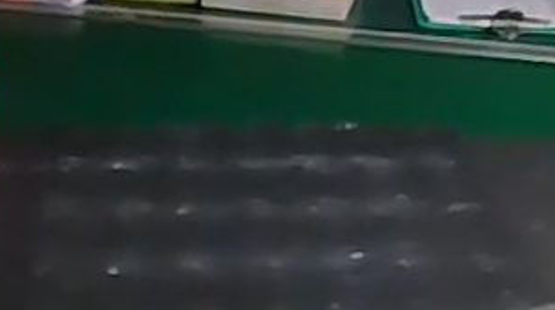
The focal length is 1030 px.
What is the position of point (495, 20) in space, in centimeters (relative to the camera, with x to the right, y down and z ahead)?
(27.7, -17.0, 136.0)

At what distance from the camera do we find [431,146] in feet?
3.35

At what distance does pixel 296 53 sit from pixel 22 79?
0.41 m

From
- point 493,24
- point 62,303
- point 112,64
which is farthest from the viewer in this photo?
point 112,64

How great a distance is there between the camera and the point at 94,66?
150.2 cm

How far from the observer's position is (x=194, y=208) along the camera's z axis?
35.29 inches

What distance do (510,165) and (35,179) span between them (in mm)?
443

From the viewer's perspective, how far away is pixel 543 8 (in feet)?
4.58

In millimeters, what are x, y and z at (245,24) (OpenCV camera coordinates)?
(-44, -177, 1419)

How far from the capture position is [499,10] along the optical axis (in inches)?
54.47

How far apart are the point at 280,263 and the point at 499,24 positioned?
656 millimetres

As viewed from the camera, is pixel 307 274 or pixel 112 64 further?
pixel 112 64

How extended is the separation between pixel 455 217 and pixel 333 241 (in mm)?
118

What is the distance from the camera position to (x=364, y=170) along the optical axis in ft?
3.18

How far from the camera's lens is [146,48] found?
1.49 metres

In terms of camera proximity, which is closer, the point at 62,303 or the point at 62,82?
the point at 62,303

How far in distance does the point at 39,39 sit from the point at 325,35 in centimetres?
41.9

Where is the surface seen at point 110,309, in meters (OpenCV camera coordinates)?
(-0.126, 0.117, 0.768)

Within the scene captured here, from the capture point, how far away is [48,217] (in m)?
0.87

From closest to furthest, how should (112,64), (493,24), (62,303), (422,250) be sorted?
1. (62,303)
2. (422,250)
3. (493,24)
4. (112,64)

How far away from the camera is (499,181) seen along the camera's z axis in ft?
3.15

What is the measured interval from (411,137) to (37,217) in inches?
15.07

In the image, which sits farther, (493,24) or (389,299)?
(493,24)
